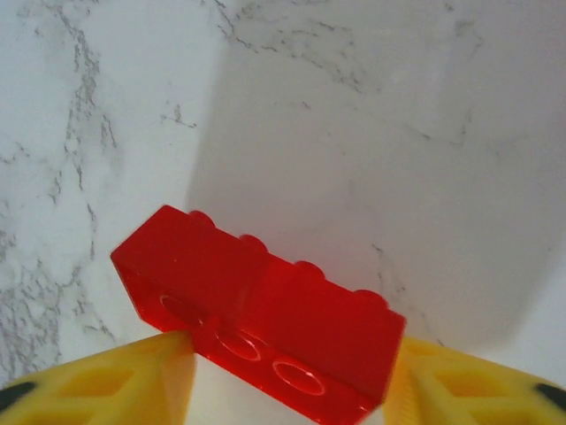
Say the depth of the point at (x=397, y=73). Use a full sentence.
Seen from the camera, the point at (x=397, y=73) lies at a depth of 11.3 centimetres.
I want to know how far the point at (x=543, y=43) is from the camera. Use a full sentence.
Seen from the camera, the point at (x=543, y=43) lies at a depth of 10.6 centimetres.
What's the distance from my viewpoint to the point at (x=433, y=70)? Use a full sentence.
Looking through the camera, the point at (x=433, y=70) is about 11.1 centimetres away.
Depth to the point at (x=508, y=150), please. Use a full sentence.
The range from the camera to the point at (x=508, y=150) is 10.1 centimetres.
how far away is the point at (x=379, y=194) from the camera in this shot
Use a full sentence.
The point at (x=379, y=194) appears at a camera distance of 10.5 centimetres.
what depth is the point at (x=445, y=97) at
Use a full sentence.
The point at (x=445, y=97) lies at roughly 10.8 centimetres from the camera.
How far is the point at (x=189, y=148) from where the picture was taken? Use a full sentence.
The distance between the lens and the point at (x=189, y=148) is 12.0 centimetres.
